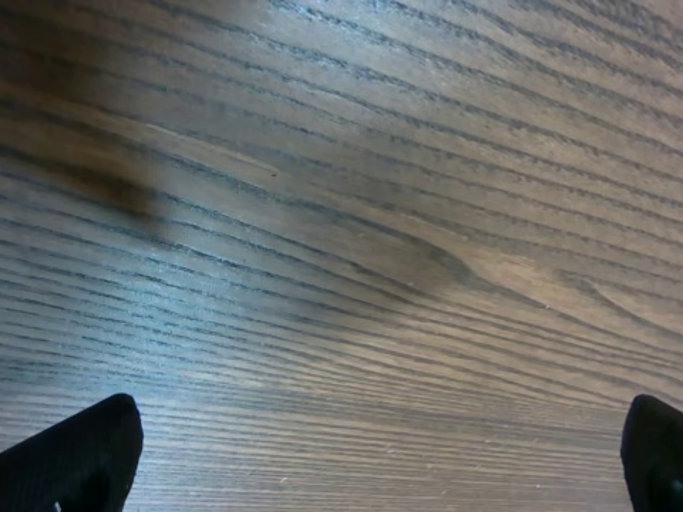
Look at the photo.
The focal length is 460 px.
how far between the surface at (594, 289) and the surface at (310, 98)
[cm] Around 13 cm, point to point.
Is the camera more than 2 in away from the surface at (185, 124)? Yes
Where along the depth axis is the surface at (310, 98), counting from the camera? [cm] 11 cm or so.
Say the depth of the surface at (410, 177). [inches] Depth: 5 in.
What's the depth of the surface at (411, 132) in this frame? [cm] 12 cm or so.
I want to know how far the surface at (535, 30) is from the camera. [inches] 4 in, roughly.
